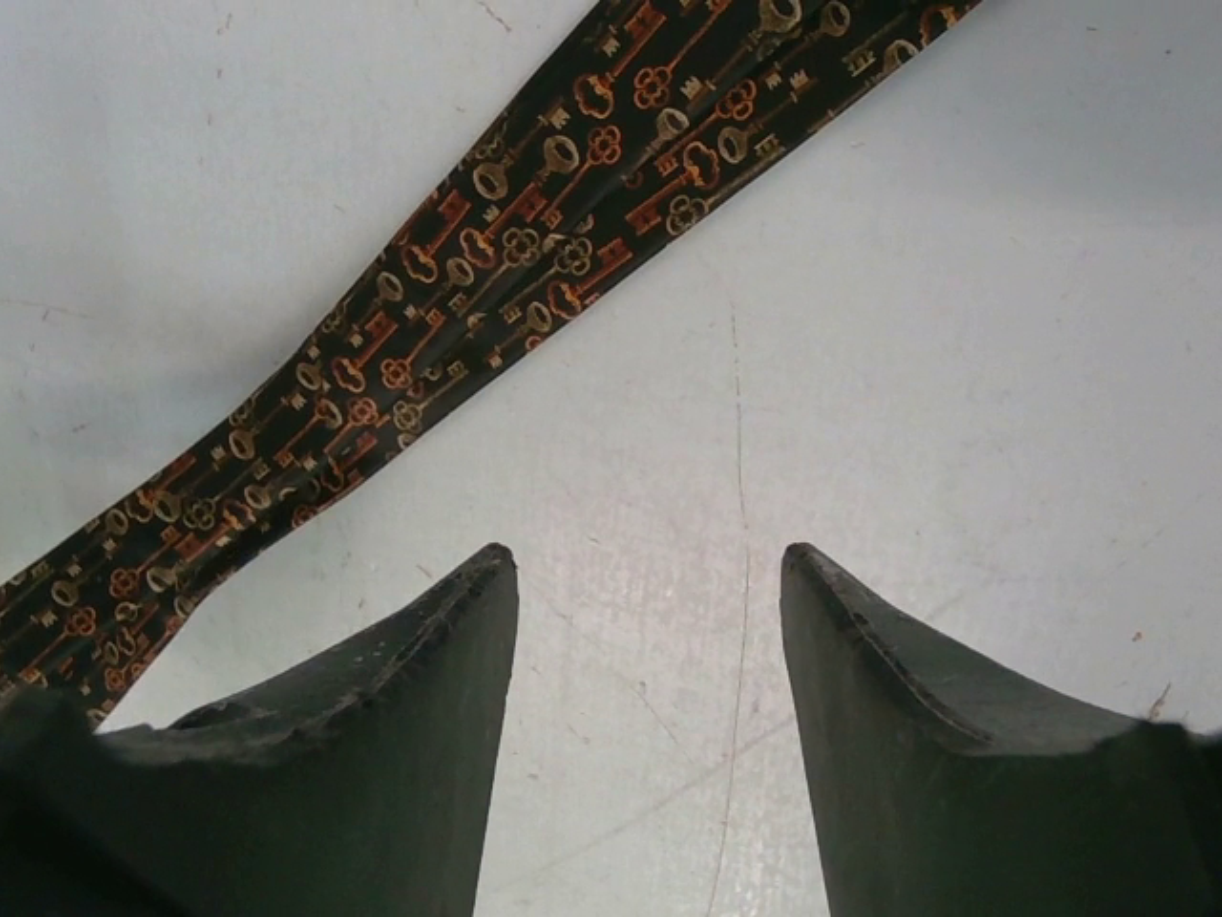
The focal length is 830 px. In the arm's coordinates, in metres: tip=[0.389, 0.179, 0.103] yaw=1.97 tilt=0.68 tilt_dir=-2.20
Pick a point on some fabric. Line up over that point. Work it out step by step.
Fabric: at (684, 86)
Spot straight below the gripper: (776, 425)
Gap right in the image ≈ -0.024 m
Gap up in the image ≈ 0.088 m
Image right, in the arm's axes = (cos(yaw), sin(yaw)) = (cos(1.97), sin(1.97)) = (-0.389, 0.921)
Image up, in the arm's axes = (-sin(yaw), cos(yaw)) = (-0.921, -0.389)
Move = gap right × image right + gap up × image up = -0.024 × (-0.389, 0.921) + 0.088 × (-0.921, -0.389) = (-0.072, -0.056) m
New position = tip + move = (0.389, 0.179) + (-0.072, -0.056) = (0.317, 0.123) m
Length of the move = √((-0.072)² + (-0.056)²) = 0.091 m
Lined up before moving (within 0.02 m)? 0.091 ≥ 0.02, so no
